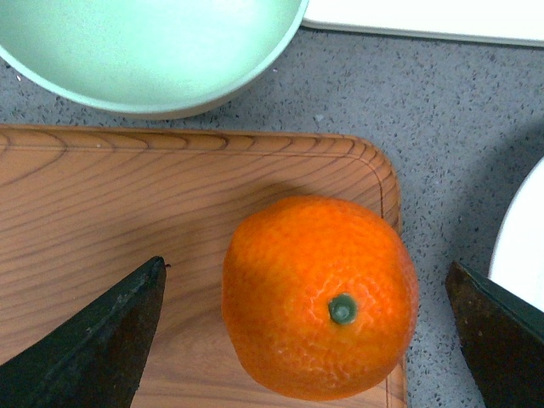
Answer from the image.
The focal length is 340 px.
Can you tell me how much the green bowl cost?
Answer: No, I can't tell what the bowl cost just by looking at it.
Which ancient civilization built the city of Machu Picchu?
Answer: Machu Picchu was built by the Inca in the fifteenth century.
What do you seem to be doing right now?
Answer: Probably picking up or putting down the fruit.
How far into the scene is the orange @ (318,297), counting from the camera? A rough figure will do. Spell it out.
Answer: ten centimetres
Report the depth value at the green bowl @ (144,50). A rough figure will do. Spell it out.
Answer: seventeen centimetres
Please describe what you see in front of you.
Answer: An orange citrus fruit sits on a brown tray with a wood-grain look, between the dark fingers of my gripper. A pale green bowl is beside the tray, and parts of two white objects show at the edges of my view. Everything rests on a speckled grey surface.
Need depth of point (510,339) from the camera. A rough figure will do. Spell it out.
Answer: eight centimetres
